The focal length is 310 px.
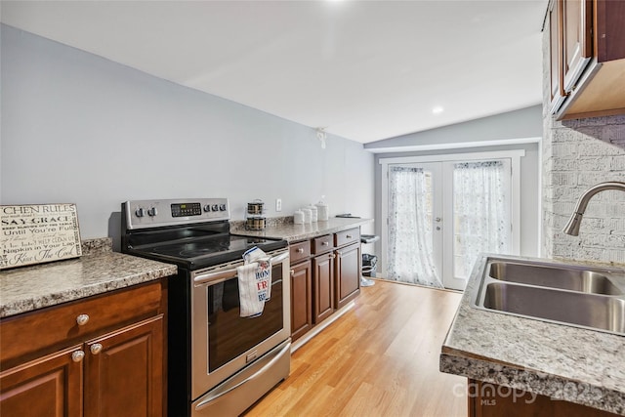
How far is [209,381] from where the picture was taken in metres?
1.58

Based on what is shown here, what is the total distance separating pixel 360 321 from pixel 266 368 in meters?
1.40

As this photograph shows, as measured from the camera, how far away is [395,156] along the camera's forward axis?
5.05 meters

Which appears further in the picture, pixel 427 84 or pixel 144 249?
pixel 427 84

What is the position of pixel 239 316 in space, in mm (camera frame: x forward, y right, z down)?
(1749, -411, 613)

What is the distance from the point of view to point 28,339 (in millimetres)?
1036

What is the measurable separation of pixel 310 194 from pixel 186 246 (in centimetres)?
189

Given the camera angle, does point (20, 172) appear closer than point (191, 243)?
Yes

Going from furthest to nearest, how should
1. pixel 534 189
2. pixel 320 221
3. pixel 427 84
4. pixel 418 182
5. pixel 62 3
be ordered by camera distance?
pixel 418 182 → pixel 534 189 → pixel 320 221 → pixel 427 84 → pixel 62 3

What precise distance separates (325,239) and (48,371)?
203 centimetres

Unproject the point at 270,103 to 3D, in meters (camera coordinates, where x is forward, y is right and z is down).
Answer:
(2.73, -0.37, -0.93)

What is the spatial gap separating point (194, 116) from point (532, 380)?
2378 mm

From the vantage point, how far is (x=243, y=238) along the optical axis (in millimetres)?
2238

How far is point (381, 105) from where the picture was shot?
3139 millimetres

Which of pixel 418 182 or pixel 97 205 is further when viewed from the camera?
pixel 418 182

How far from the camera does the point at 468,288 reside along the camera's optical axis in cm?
121

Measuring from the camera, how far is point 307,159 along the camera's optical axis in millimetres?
3551

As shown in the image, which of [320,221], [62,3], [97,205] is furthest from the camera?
[320,221]

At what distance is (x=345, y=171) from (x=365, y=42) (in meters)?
2.50

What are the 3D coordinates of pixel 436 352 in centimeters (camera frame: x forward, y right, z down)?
(249, 100, 116)

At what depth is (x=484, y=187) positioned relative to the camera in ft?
14.4

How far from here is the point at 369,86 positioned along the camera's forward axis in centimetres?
261

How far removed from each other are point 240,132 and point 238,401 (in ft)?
6.58
